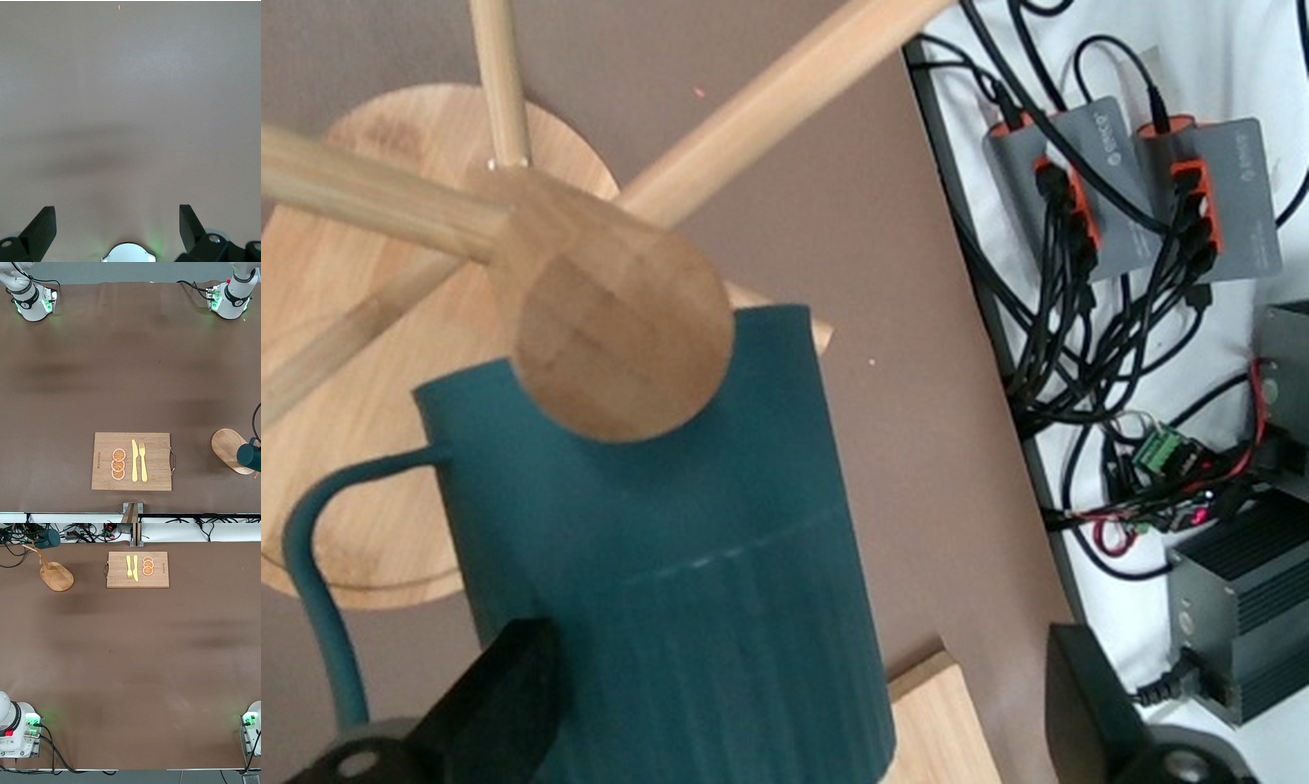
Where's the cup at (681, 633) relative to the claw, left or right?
The lateral correction needed for the cup at (681, 633) is to the left.

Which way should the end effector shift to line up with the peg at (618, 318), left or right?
In this image, the peg at (618, 318) sits on the gripper's left.

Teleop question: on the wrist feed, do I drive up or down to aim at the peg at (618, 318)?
In my own camera frame, to point at the peg at (618, 318) I have to go up.

